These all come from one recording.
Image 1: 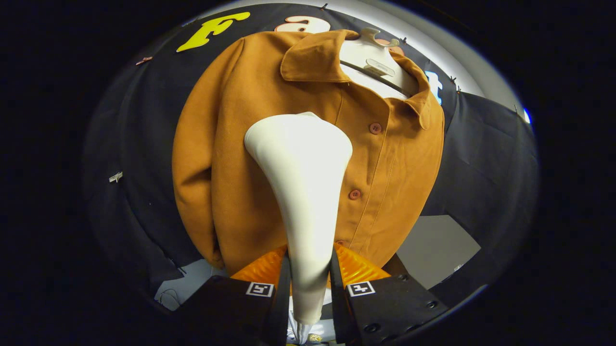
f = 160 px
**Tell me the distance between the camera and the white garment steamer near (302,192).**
104 mm

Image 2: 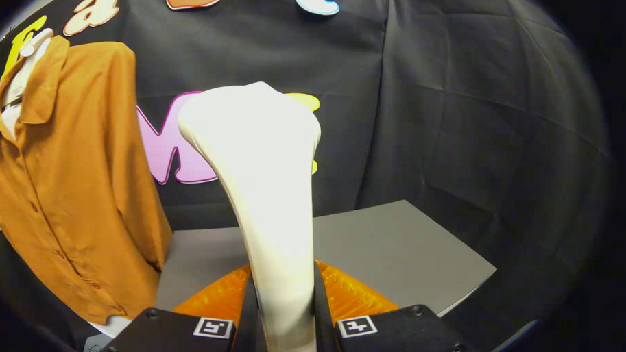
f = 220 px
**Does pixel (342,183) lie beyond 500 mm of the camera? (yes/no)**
yes

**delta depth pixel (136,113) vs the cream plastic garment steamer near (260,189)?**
99 mm

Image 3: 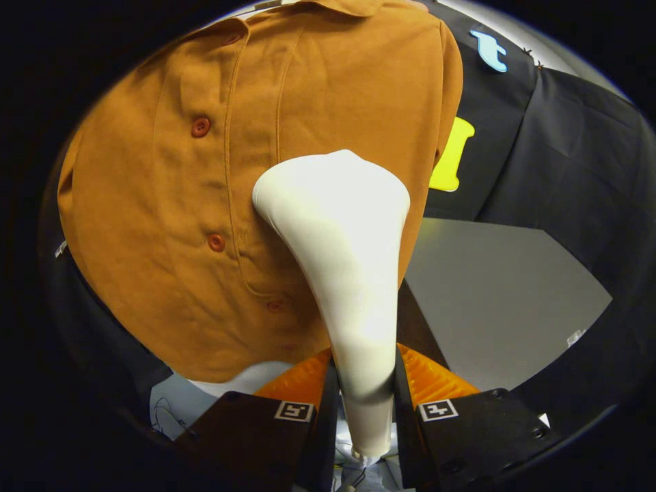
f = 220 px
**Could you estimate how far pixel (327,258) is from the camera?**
108 mm

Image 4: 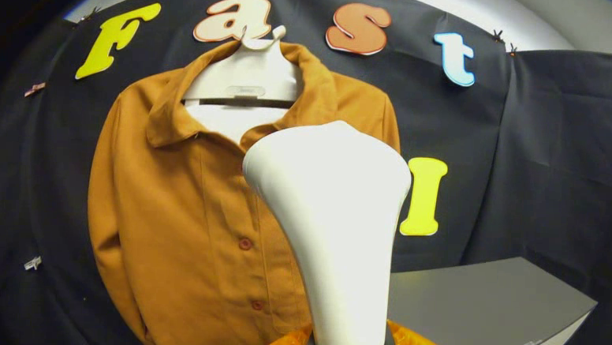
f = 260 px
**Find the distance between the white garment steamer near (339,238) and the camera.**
103 mm

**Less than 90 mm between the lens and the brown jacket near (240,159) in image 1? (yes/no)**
no

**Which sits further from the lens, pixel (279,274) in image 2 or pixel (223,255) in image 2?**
pixel (223,255) in image 2

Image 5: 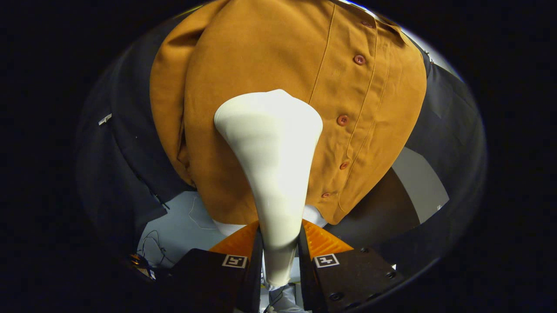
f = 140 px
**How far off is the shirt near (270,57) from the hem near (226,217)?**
302 mm

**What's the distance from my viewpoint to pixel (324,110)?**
150 mm

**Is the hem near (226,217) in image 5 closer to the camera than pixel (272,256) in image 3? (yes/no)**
no

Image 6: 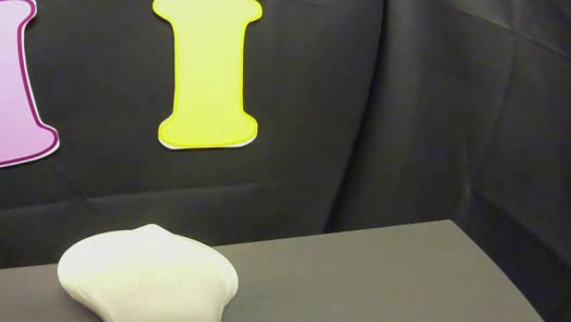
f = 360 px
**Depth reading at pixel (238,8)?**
553 mm

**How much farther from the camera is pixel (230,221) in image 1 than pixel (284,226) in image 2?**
49 mm

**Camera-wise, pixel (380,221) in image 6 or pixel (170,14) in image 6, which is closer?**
pixel (170,14) in image 6

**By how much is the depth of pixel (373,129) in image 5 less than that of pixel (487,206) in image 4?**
742 mm

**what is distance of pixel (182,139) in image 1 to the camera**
114 mm

